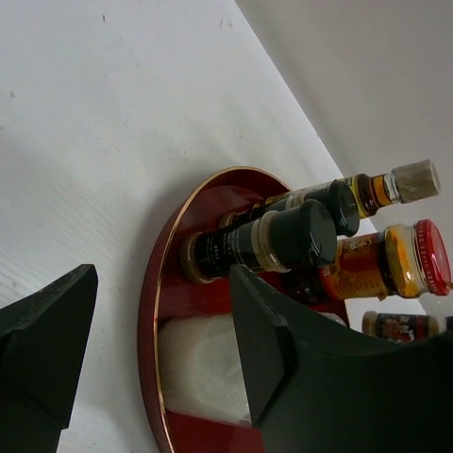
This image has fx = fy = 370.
The distance from the camera to the red-lidded jar at (x=401, y=260) is 11.7 inches.
Horizontally, the dark bottle at (x=292, y=238) is offset from the gripper to the right.
The approach depth from the fingertips to the dark bottle at (x=292, y=238) is about 2.0 inches.
